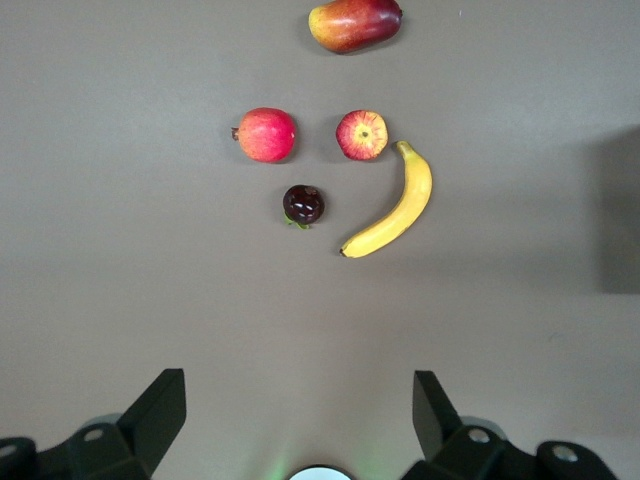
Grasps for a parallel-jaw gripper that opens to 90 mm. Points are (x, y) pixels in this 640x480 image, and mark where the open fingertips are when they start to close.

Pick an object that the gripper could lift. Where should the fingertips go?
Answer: [[384, 204], [417, 222]]

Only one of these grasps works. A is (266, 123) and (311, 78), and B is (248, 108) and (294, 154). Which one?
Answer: B

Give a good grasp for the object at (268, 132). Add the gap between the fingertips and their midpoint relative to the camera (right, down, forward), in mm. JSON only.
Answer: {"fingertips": [[261, 167], [275, 103]], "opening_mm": 90, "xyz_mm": [-78, -153, 546]}

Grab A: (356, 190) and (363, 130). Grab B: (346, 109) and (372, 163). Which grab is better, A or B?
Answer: B

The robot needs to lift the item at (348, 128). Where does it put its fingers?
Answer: [[343, 108], [376, 163]]

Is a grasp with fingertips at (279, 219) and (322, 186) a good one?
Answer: Yes

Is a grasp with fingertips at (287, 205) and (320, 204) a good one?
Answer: No

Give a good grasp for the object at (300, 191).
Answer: [[280, 189], [327, 217]]

